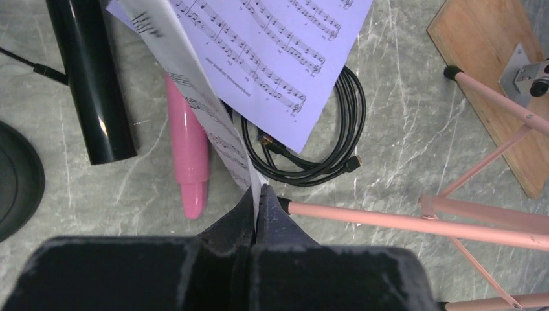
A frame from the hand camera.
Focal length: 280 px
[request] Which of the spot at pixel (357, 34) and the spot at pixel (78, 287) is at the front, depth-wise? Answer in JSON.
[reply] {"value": "spot at pixel (78, 287)"}
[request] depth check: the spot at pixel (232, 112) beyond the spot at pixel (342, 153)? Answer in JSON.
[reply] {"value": false}
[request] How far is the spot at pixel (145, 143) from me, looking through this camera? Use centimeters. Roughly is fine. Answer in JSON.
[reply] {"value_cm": 26}
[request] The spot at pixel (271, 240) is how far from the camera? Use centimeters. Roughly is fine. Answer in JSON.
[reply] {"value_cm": 8}
